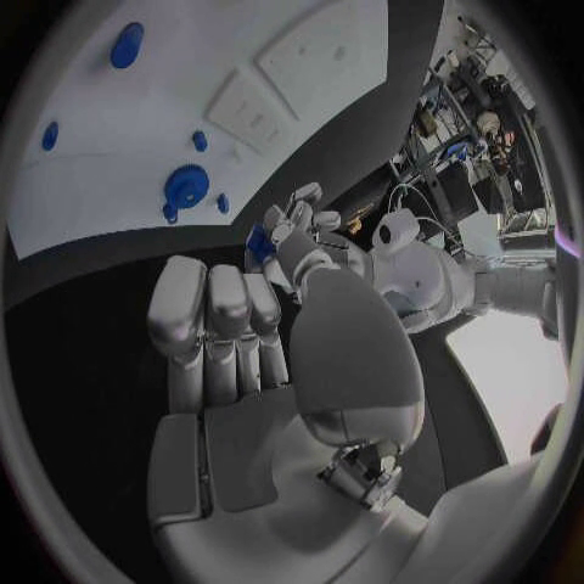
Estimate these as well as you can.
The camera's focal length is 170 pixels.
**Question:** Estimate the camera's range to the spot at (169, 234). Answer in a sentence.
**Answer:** The distance between the lens and the spot at (169, 234) is 24.0 cm.

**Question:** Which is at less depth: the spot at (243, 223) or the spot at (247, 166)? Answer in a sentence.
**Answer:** For the spot at (243, 223) versus the spot at (247, 166), closer to the camera is the spot at (247, 166).

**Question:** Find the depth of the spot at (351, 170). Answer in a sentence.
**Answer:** The camera is separated from the spot at (351, 170) by 42.3 cm.

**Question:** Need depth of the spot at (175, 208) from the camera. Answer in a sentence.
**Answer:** In camera coordinates, the spot at (175, 208) has a depth of 18.2 cm.

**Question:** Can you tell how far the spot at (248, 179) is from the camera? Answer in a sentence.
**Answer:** Along the camera's viewing axis, the spot at (248, 179) is 24.6 cm out.

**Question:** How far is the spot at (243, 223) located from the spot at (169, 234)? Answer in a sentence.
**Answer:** The distance of the spot at (243, 223) from the spot at (169, 234) is about 18.8 cm.

